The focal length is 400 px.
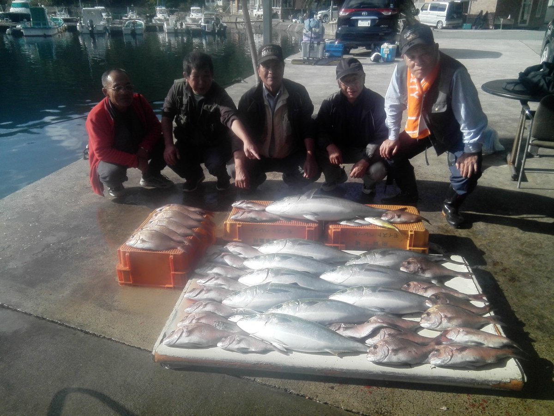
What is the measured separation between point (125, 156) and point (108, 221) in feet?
2.42

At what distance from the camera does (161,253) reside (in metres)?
3.00

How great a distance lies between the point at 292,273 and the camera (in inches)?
110

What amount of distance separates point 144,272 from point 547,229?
3.68 m

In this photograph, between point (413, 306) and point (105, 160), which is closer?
point (413, 306)

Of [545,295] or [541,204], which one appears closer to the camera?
[545,295]

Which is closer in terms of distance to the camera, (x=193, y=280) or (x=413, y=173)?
(x=193, y=280)

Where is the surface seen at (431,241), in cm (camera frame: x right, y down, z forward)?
(141, 31, 365)

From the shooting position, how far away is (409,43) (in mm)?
3418

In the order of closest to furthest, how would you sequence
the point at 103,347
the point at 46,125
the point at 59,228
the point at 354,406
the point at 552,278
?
the point at 354,406, the point at 103,347, the point at 552,278, the point at 59,228, the point at 46,125

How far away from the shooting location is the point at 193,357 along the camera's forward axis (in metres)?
2.27

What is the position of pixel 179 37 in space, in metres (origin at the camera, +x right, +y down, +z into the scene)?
(-15.30, -26.78, 63.00)

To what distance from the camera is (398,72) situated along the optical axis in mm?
3883

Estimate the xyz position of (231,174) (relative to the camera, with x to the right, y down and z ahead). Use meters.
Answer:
(-0.50, -0.38, 4.45)

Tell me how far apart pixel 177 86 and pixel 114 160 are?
3.52 ft

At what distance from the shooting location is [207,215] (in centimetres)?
366

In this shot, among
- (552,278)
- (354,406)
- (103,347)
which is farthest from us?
(552,278)

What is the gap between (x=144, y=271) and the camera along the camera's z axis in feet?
10.0

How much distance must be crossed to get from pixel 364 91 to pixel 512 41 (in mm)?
22173

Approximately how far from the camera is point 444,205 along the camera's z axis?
407 centimetres

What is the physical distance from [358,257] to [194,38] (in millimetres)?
67874

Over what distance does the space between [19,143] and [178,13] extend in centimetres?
7804

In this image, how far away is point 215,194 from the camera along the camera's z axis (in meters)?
4.81
